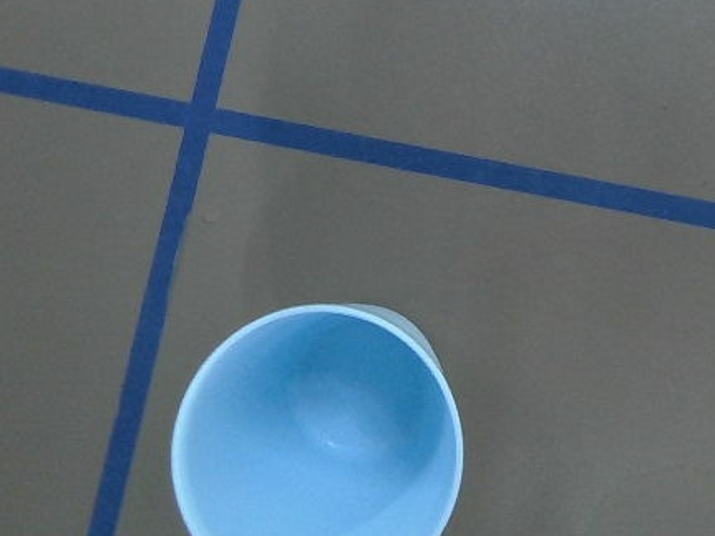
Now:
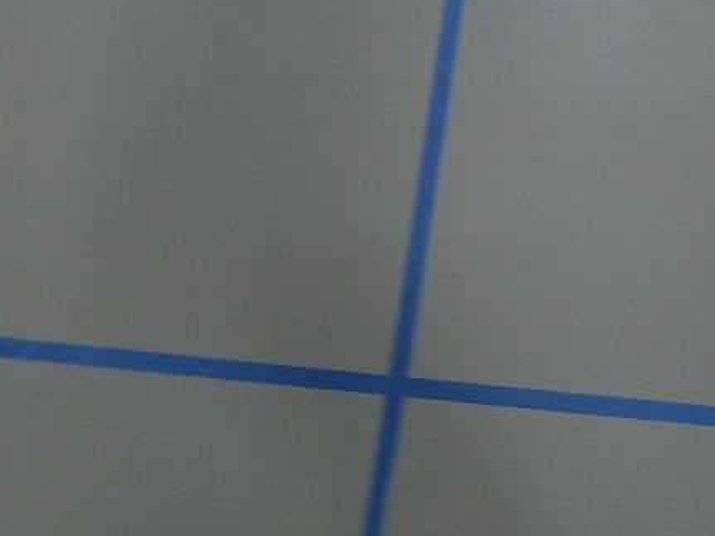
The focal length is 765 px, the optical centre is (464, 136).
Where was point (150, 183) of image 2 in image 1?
out of view
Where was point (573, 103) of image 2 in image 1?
out of view
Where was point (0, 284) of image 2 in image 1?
out of view
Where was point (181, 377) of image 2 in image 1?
out of view
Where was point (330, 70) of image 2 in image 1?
out of view
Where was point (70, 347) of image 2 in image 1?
out of view
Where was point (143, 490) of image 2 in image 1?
out of view
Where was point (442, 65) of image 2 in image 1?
out of view
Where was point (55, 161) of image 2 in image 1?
out of view
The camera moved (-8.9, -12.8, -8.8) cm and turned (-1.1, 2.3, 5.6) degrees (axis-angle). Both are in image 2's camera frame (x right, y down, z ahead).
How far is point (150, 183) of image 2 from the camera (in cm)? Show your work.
Match in image 1: out of view, so can't triangulate
Estimated depth ≈ 38.4 cm
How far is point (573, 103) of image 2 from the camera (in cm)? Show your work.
Match in image 1: out of view, so can't triangulate
Estimated depth ≈ 39.0 cm
